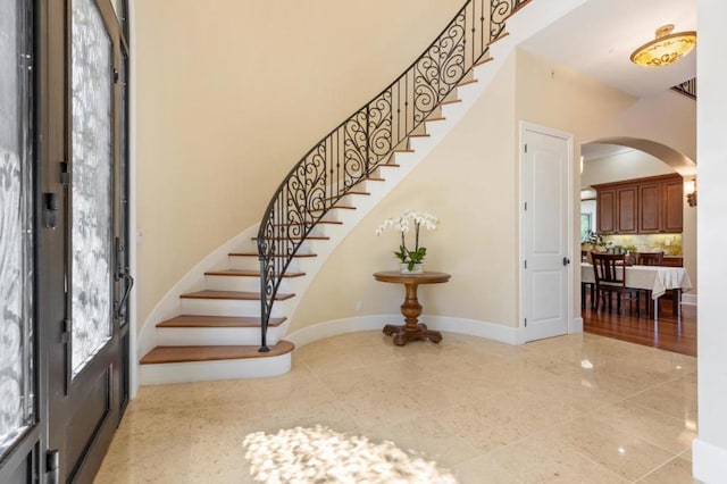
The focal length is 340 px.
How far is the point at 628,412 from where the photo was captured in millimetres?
2324

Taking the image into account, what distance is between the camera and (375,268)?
4.41 metres

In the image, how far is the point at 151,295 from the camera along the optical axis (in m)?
3.07

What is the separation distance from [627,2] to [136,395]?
542cm

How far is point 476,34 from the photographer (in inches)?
225

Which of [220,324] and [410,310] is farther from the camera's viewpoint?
[410,310]

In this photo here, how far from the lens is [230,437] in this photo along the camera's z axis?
204 cm

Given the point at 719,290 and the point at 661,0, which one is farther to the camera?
the point at 661,0

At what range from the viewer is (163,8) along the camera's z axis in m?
3.31

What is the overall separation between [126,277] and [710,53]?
3.58 meters

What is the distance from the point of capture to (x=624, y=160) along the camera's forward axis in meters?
8.41

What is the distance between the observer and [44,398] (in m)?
1.16

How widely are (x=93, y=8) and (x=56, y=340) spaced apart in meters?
1.68

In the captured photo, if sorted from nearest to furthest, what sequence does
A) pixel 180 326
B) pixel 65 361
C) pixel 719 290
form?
pixel 65 361 < pixel 719 290 < pixel 180 326

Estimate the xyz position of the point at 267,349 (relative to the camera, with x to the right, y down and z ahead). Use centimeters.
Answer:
(-86, 96, 301)

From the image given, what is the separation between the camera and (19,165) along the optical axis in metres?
1.06

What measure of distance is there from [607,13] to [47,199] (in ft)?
15.0

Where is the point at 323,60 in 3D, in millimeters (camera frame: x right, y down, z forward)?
(-622, -2796, 5191)

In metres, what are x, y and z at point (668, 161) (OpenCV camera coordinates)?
(5.66, -1.49, 6.25)

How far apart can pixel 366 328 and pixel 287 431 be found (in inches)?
92.4

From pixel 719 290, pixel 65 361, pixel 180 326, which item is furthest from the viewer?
pixel 180 326

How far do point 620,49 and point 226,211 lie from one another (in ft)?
16.5

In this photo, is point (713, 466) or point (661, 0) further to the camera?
point (661, 0)
